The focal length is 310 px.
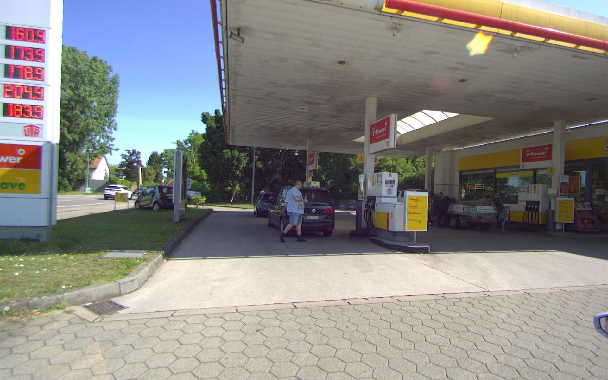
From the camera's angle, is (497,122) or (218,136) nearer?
(497,122)

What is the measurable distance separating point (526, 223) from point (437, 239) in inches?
287

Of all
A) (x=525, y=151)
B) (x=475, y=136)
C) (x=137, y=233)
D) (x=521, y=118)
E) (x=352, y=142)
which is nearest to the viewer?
(x=137, y=233)

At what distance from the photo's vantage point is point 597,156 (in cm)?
1288

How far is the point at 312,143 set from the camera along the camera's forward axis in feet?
74.1

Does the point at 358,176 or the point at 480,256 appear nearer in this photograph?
the point at 480,256

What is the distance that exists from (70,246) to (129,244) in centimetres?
117

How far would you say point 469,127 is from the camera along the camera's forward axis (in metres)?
15.7

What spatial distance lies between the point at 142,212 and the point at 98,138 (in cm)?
5575

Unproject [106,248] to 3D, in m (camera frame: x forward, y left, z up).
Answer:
(6.40, 4.10, -1.10)

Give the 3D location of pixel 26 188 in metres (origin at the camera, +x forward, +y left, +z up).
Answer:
(6.89, 6.18, 0.08)

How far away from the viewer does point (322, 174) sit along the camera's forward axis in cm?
3666

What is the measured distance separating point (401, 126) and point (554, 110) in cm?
867

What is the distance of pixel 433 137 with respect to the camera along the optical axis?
1853 cm

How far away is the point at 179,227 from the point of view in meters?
9.88

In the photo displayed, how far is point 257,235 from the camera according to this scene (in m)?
9.77

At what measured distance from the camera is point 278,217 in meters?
10.4

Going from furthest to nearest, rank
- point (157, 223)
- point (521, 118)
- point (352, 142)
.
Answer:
point (352, 142) > point (521, 118) > point (157, 223)

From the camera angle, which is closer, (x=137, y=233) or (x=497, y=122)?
(x=137, y=233)

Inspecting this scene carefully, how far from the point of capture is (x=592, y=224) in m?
14.8

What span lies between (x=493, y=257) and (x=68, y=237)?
1008cm

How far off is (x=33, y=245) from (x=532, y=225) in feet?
57.1

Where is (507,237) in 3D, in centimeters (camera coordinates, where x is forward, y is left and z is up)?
(1090, -702, -152)
